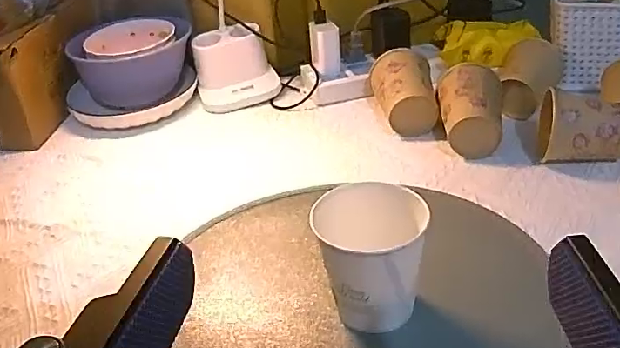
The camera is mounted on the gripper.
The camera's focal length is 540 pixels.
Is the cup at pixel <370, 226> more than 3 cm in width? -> Yes
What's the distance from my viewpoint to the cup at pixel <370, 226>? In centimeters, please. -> 34.4 cm
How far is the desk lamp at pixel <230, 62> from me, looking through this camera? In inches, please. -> 25.8 in
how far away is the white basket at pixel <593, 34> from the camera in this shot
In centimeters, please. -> 59.7 cm
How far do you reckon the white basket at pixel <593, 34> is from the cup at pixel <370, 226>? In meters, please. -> 0.399 m
